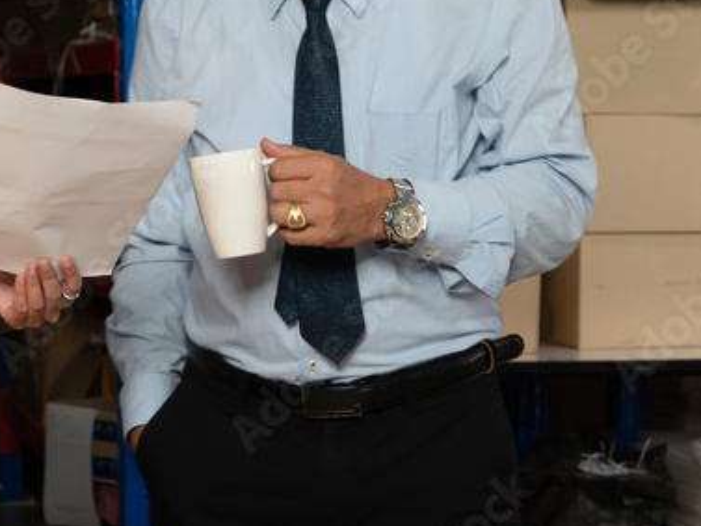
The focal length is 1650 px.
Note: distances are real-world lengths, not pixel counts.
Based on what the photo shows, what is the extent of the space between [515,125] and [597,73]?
40.8 inches

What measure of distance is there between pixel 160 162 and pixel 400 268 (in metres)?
0.39

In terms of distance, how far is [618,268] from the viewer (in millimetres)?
3060

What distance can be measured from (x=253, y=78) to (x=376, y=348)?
0.37 metres

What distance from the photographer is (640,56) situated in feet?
9.98

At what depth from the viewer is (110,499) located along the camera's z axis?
4.31m

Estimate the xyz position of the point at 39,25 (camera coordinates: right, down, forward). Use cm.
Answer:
(-81, -62, 447)

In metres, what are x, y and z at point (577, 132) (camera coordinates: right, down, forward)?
(0.28, -0.16, 2.05)

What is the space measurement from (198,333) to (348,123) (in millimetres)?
317

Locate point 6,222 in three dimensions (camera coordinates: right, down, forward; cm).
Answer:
(-34, -4, 167)

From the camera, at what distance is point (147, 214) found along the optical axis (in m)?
2.18

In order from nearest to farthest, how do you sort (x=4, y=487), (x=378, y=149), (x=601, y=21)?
(x=378, y=149)
(x=601, y=21)
(x=4, y=487)

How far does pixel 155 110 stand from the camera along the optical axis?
5.29 feet

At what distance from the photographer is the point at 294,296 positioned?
1962mm

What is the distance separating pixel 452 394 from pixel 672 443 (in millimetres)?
1597

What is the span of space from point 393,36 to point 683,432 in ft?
6.05

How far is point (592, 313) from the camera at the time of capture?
307 centimetres

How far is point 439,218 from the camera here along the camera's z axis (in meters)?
1.89

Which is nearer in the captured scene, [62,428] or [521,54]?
[521,54]

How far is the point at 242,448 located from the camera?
1.98 m

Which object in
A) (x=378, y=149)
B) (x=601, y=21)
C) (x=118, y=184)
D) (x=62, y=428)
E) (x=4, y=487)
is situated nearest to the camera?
(x=118, y=184)

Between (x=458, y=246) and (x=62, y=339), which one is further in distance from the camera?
(x=62, y=339)

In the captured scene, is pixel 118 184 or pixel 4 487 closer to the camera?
pixel 118 184
